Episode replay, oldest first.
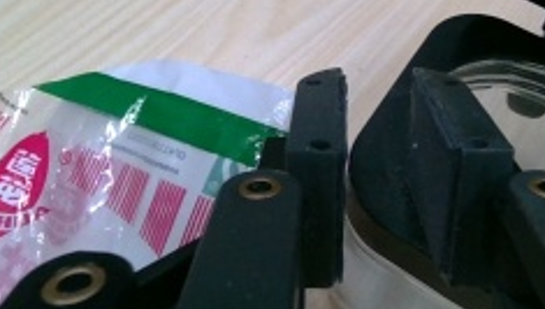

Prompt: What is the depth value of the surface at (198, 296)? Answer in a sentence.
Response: In this image, the depth of the surface at (198, 296) is roughly 5.7 cm.

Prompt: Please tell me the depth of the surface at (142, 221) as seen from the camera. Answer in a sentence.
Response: From the lens, the surface at (142, 221) is about 13.5 cm away.

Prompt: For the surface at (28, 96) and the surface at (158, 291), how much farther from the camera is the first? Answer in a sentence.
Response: The difference in camera distance, the surface at (28, 96) minus the surface at (158, 291), is 9.1 cm.

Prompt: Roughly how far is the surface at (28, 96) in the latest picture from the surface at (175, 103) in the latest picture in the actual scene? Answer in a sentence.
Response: The surface at (28, 96) in the latest picture and the surface at (175, 103) in the latest picture are 5.0 cm apart.

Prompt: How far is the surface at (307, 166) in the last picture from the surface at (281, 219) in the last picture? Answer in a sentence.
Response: The distance of the surface at (307, 166) in the last picture from the surface at (281, 219) in the last picture is about 1.3 cm.

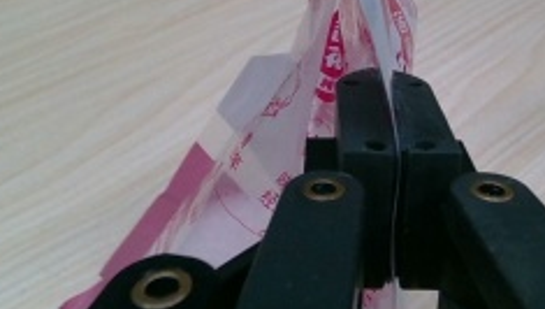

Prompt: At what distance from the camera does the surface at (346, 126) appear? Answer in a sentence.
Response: The depth of the surface at (346, 126) is 8.9 cm.

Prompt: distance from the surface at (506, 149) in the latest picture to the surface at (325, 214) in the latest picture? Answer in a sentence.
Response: Between the surface at (506, 149) in the latest picture and the surface at (325, 214) in the latest picture, the distance is 22.0 cm.

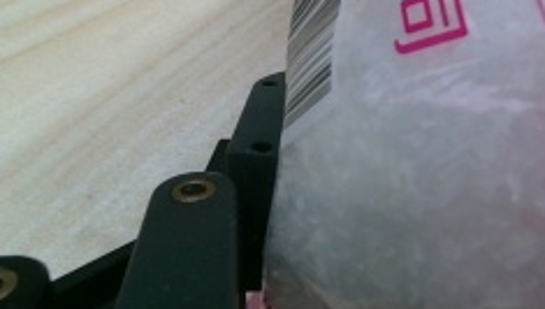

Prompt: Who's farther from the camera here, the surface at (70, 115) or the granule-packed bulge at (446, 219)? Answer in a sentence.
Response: Of the surface at (70, 115) and the granule-packed bulge at (446, 219), the camera is farther from the surface at (70, 115).

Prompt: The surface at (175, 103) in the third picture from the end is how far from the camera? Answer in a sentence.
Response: The surface at (175, 103) in the third picture from the end appears at a camera distance of 14.1 cm.

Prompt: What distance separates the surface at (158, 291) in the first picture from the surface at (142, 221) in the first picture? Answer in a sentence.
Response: The real-world distance between the surface at (158, 291) in the first picture and the surface at (142, 221) in the first picture is approximately 6.7 cm.

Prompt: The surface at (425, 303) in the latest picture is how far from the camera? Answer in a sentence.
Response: Along the camera's viewing axis, the surface at (425, 303) in the latest picture is 6.5 cm out.

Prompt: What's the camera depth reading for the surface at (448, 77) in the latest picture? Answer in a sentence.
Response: From where the picture was taken, the surface at (448, 77) in the latest picture is about 6.7 cm away.

